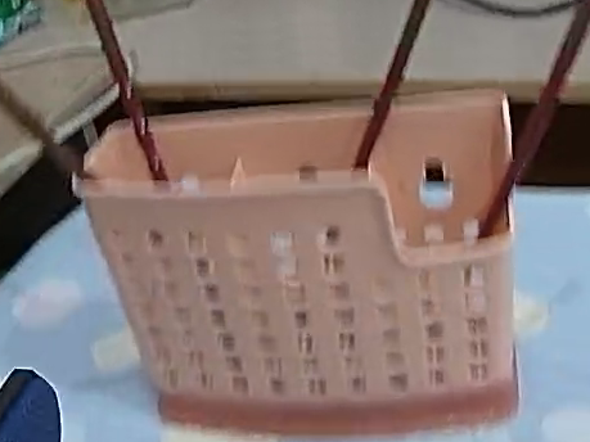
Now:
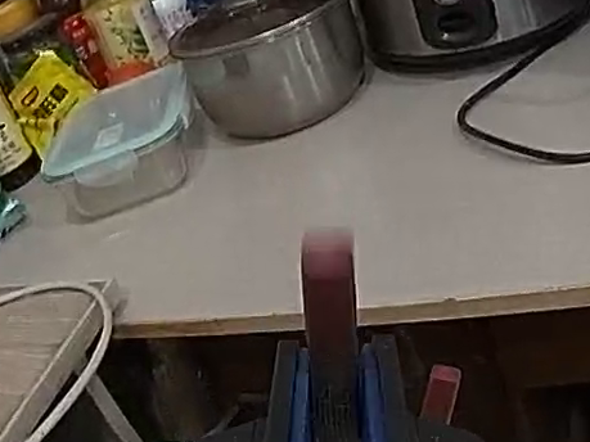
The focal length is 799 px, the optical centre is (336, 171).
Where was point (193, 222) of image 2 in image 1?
[197, 27]
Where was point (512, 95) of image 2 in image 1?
out of view
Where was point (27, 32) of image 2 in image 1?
out of view
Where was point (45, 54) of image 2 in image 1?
out of view
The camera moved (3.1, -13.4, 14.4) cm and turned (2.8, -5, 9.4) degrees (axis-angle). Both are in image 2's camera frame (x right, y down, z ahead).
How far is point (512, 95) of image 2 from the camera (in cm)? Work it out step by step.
Match in image 1: out of view, so can't triangulate
Depth by eye: about 68.9 cm
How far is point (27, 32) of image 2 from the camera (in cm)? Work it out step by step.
Match in image 1: out of view, so can't triangulate
Depth by eye: about 88.9 cm
